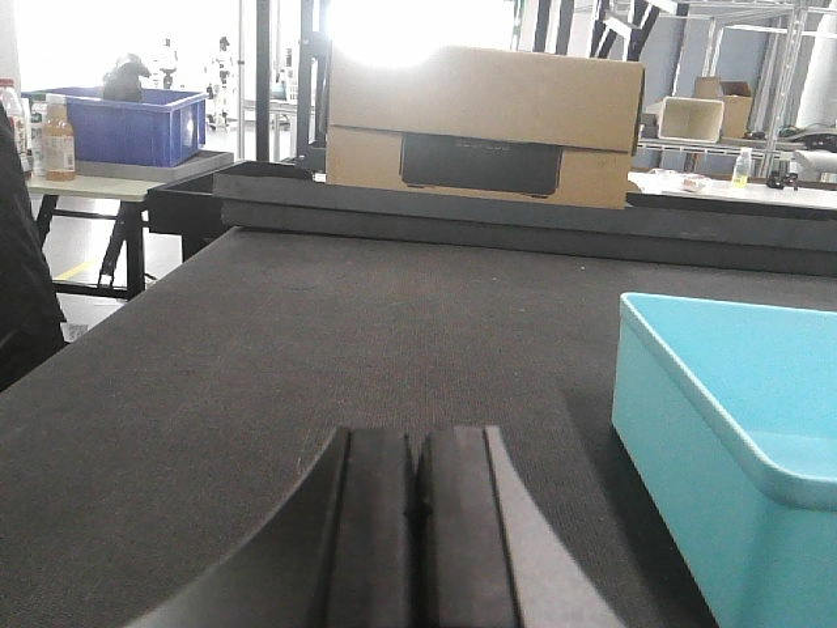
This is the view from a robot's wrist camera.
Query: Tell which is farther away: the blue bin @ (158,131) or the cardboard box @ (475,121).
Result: The blue bin
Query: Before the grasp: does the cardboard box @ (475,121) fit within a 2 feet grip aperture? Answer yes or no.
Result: Yes
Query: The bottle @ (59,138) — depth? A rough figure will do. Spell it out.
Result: Four feet
